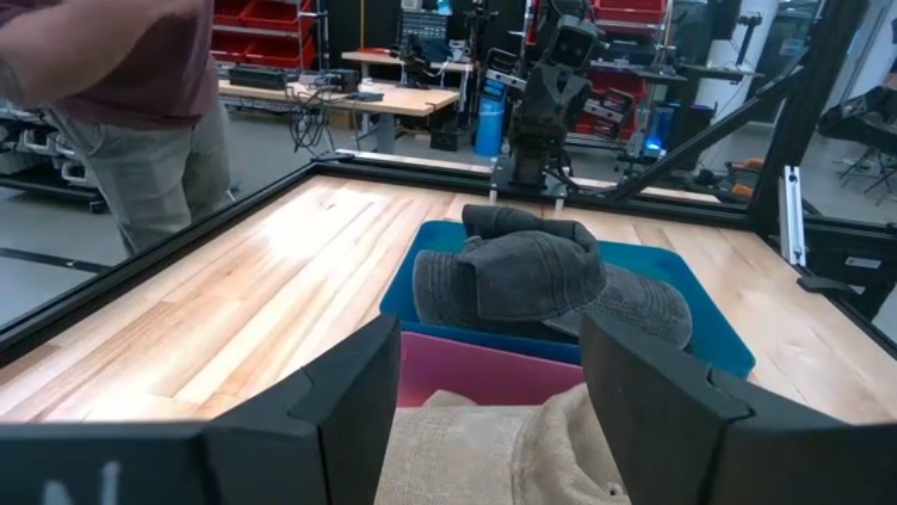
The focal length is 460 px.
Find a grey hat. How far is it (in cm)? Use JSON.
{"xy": [527, 278], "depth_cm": 35.7}
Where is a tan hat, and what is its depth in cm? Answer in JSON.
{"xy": [474, 455], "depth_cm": 23.1}
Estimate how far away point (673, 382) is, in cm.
7.0
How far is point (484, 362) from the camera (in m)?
0.349
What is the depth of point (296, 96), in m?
2.112
